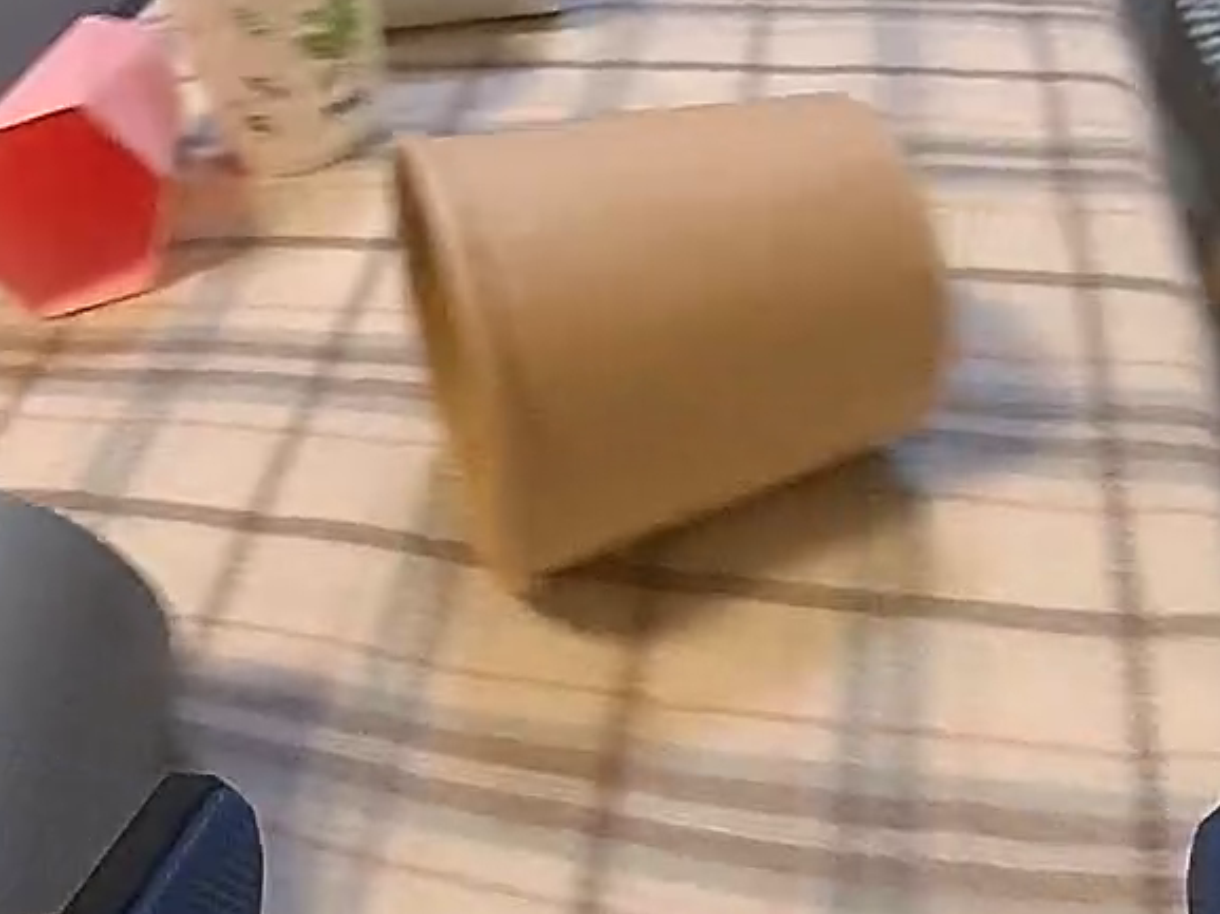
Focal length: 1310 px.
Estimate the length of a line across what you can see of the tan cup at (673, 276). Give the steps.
Actual size ≈ 7.2 cm
Edge pixels: (633, 113), (730, 502)
Size in the image = √((730 - 633)² + (502 - 113)²) = 401 px
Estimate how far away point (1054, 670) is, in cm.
23.1
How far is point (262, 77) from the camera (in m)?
0.356
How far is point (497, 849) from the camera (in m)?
0.213
